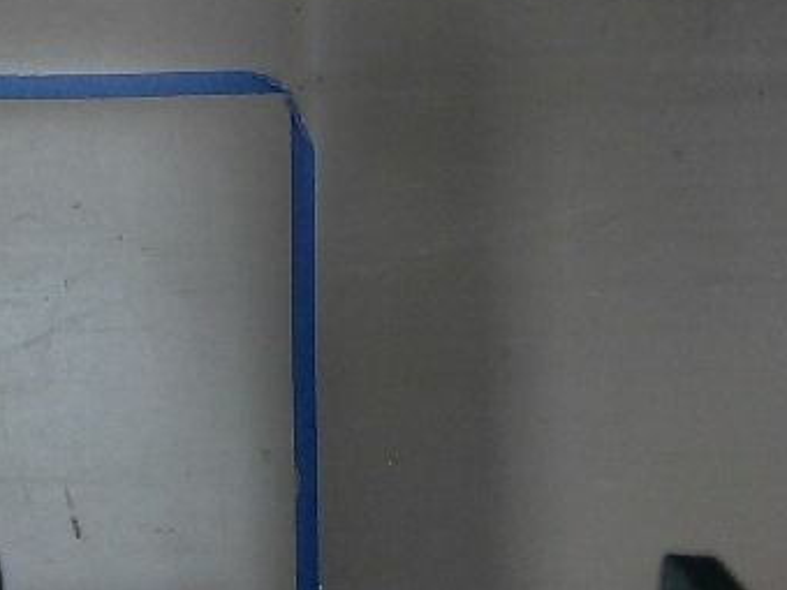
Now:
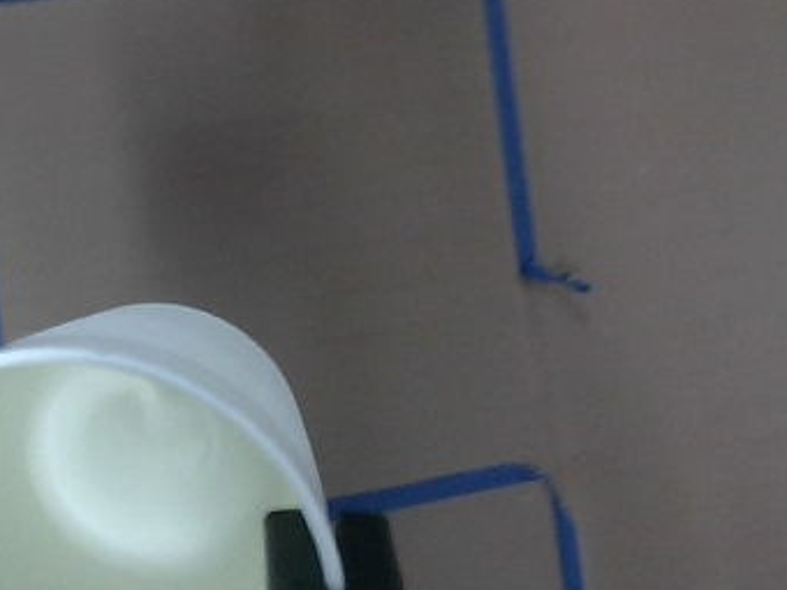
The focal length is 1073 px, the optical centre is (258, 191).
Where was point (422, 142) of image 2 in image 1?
out of view
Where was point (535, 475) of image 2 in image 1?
[278, 88]
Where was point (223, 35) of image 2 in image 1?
out of view
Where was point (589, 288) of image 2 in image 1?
out of view
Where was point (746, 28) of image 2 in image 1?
out of view
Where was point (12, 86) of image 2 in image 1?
out of view
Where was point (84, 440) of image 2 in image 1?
out of view
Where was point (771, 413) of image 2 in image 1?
[555, 62]
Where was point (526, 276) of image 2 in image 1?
out of view
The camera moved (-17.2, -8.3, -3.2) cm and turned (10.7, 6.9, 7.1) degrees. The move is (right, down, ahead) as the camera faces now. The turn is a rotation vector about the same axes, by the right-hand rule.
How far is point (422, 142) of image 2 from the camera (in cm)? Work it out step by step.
Match in image 1: out of view, so can't triangulate
Depth by eye: about 48.6 cm
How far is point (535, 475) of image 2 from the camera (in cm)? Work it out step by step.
Match in image 1: (278, 88)
Lens distortion: small
Without the rotation = (278, 88) rotated by (-10.7, -6.9, -7.1) degrees = (148, 295)
Parallax in x = 148 - 535 = -387 px
Pixels from centre = 148 - 258 = -110 px
Depth = (focal length * move right - pixels from centre * move ahead) / parallax = (1073 * (-17.2) - (-110) * (-3.2)) / (-387) = (-18455.6 - 352) / (-387) = -18807.6 / (-387) = 48.6 cm
